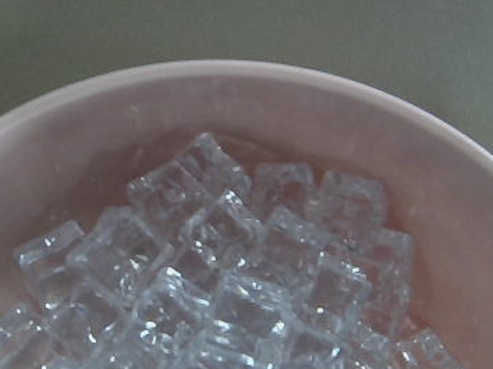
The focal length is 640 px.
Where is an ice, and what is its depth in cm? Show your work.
Location: (39, 258)
Endpoints: (43, 236), (70, 288)
Size in the image = sqrt((70 - 43)**2 + (288 - 236)**2) = 59 px
Real size ~ 1.9 cm
Distance = focal length * real size / size in the image = 640 * 1.9 / 59 = 20.6 cm
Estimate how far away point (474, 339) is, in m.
0.198
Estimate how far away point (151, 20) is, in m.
0.242
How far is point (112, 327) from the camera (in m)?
0.205
